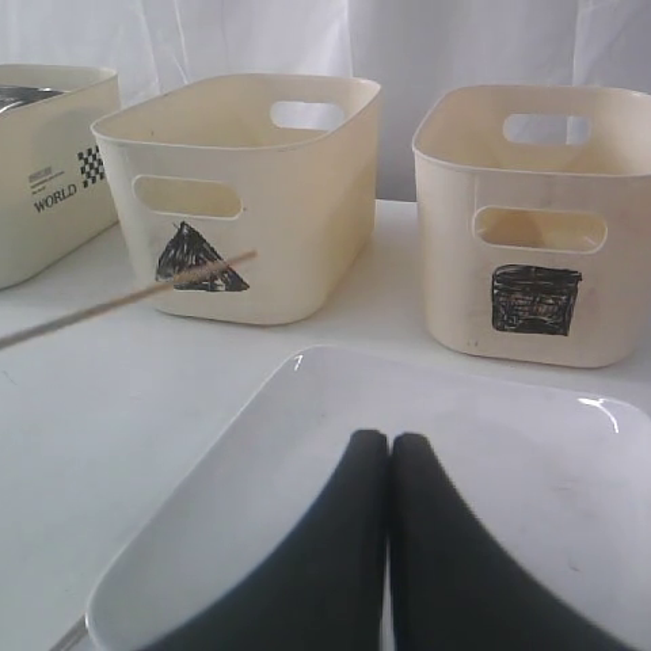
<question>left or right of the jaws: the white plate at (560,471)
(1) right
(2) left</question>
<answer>1</answer>
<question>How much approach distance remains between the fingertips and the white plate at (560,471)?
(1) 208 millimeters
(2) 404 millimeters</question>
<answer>1</answer>
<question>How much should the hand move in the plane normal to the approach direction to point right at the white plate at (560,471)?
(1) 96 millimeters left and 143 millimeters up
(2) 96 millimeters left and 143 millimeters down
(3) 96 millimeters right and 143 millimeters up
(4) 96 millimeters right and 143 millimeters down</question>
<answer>4</answer>
